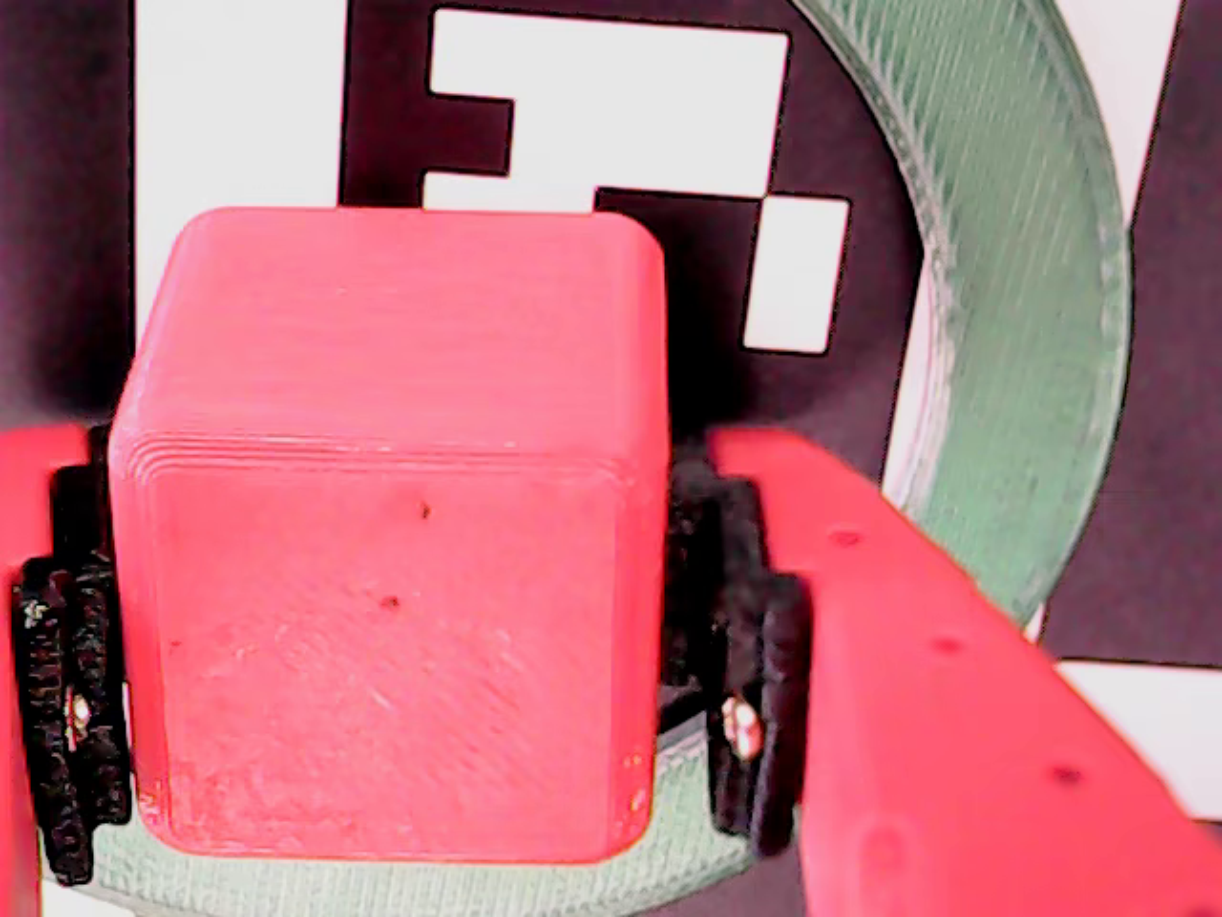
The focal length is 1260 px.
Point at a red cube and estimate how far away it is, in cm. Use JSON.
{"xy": [392, 438], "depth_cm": 10.4}
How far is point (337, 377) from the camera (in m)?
0.109
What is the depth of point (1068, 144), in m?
0.133
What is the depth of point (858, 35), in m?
0.135
